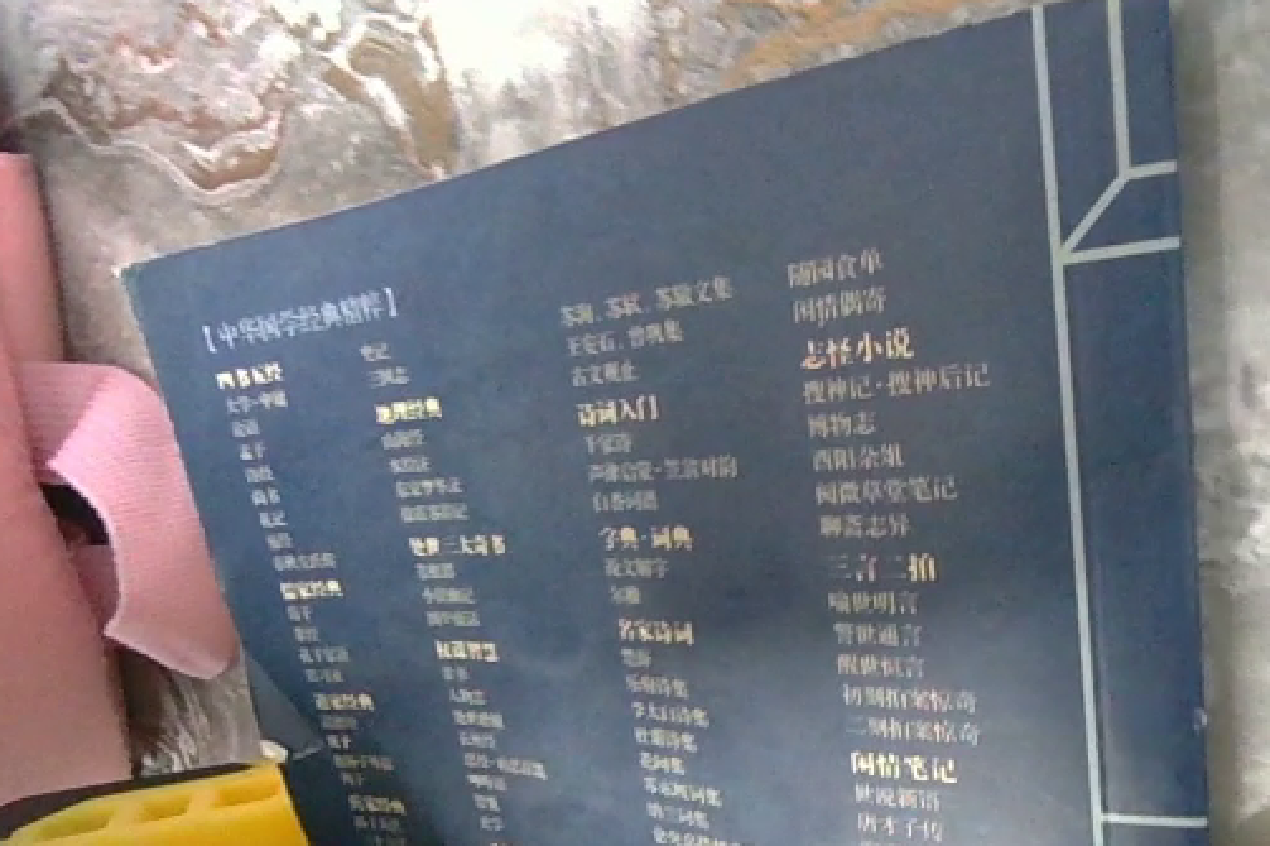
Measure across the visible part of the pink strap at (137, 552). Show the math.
Actual size ≈ 6.5 cm
Opposite edges: (78, 364), (173, 668)
Size in pixels = √((173 - 78)² + (668 - 364)²) = 318 px
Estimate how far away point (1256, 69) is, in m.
0.077
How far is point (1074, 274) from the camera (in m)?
0.079
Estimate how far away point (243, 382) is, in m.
0.131
